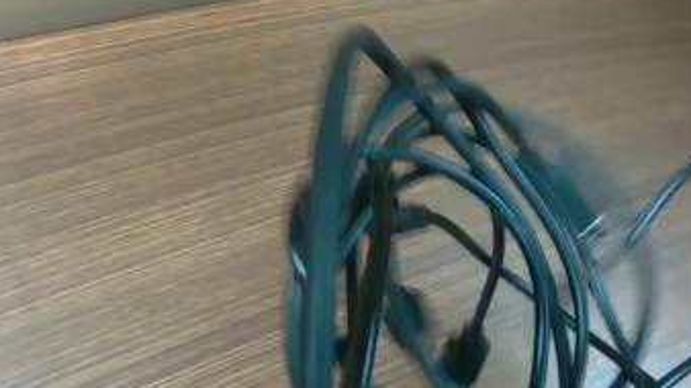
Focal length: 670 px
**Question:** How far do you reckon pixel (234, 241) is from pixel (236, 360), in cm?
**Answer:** 7.1 centimeters.

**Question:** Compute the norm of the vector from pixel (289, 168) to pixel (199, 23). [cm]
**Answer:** 12.4 centimeters.

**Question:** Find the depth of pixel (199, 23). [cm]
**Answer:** 46.0 centimeters.

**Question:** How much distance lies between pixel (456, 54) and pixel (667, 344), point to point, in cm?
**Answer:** 25.1 centimeters.

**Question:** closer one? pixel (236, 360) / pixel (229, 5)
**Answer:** Pixel (236, 360).

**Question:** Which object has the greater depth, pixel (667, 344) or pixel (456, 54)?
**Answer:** Pixel (456, 54).

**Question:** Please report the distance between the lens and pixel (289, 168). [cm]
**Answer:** 42.4 centimeters.

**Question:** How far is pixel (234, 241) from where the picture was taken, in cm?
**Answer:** 39.1 centimeters.

